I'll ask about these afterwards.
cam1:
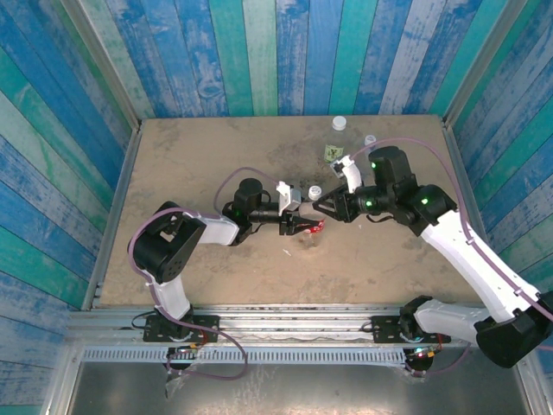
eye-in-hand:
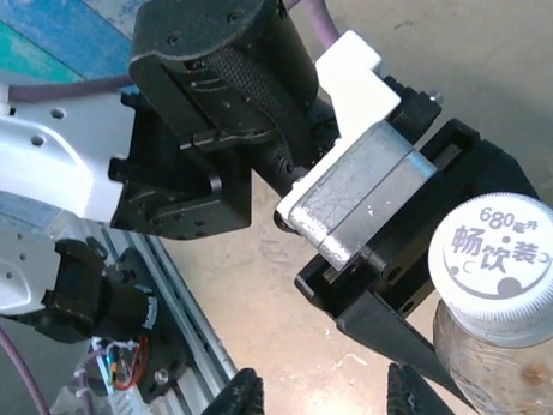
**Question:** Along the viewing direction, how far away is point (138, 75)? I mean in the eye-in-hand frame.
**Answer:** Roughly 204mm.

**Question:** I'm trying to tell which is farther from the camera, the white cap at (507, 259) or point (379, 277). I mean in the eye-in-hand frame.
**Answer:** Point (379, 277).

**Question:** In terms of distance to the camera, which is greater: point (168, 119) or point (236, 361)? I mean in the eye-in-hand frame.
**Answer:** Point (236, 361).

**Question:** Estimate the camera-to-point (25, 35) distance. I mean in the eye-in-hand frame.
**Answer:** Roughly 627mm.

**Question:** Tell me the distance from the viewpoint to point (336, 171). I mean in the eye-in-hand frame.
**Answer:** Roughly 139mm.

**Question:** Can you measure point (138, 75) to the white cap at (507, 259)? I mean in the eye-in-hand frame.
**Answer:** Roughly 168mm.

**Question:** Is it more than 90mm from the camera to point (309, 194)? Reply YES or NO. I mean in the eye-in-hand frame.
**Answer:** YES.

